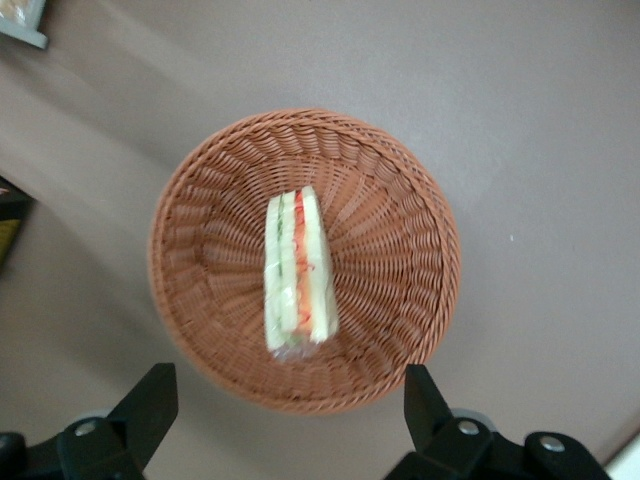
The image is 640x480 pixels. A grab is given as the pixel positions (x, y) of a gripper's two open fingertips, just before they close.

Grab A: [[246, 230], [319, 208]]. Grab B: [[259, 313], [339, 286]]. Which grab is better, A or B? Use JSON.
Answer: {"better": "B", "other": "off_balance"}

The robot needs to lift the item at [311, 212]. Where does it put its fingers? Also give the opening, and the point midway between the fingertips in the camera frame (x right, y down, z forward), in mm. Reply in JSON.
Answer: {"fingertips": [[254, 273], [338, 257]], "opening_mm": 74, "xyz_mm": [-23, 17, 331]}

